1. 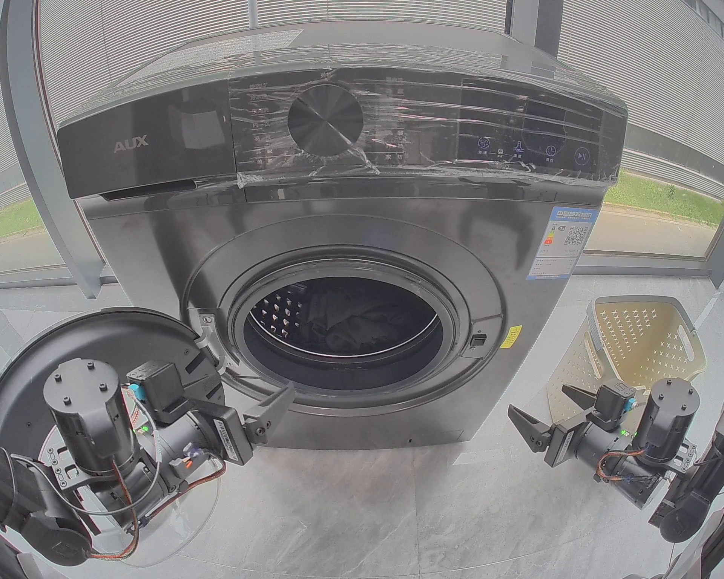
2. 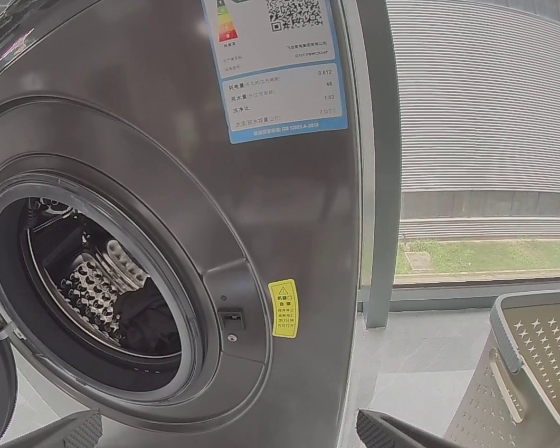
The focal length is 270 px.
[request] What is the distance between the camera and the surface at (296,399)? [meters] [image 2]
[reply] Approximately 0.240 m
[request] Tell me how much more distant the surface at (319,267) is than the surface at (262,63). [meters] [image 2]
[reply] Approximately 0.042 m
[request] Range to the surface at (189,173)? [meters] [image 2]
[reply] Approximately 0.170 m
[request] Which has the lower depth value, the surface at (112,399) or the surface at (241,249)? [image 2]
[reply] The surface at (241,249)
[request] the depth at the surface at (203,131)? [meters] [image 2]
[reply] Approximately 0.159 m
